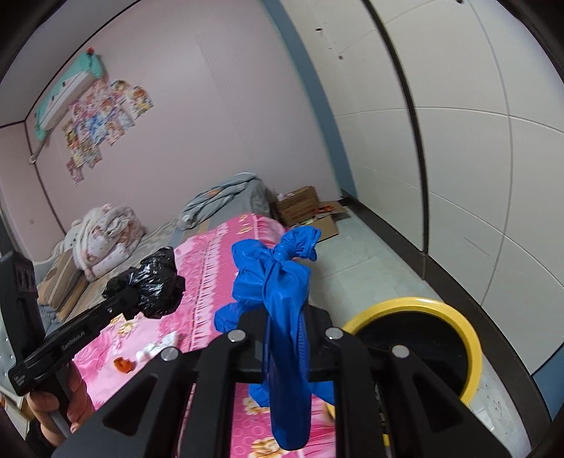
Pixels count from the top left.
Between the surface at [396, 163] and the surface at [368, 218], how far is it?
About 67.6 centimeters
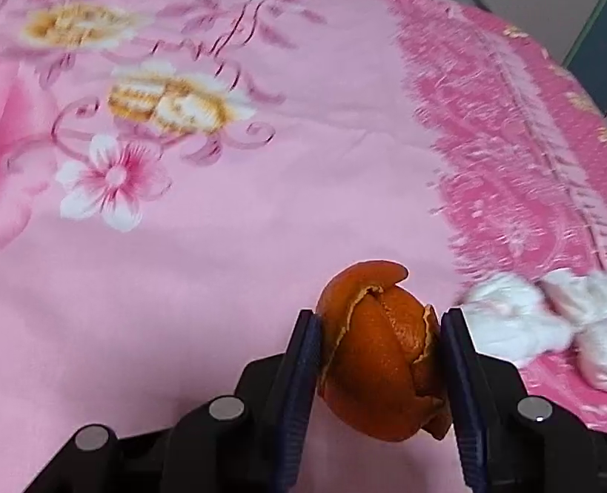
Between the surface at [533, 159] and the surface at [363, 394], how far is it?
About 31.6 centimeters
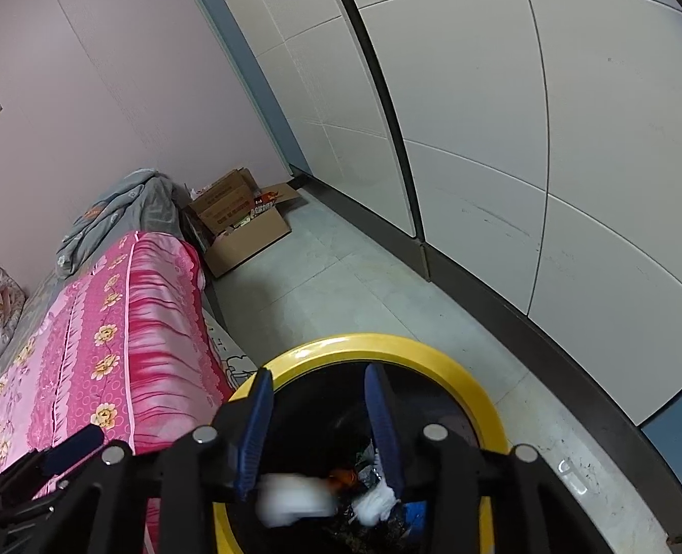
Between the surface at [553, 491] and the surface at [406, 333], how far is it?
About 88.7 centimeters
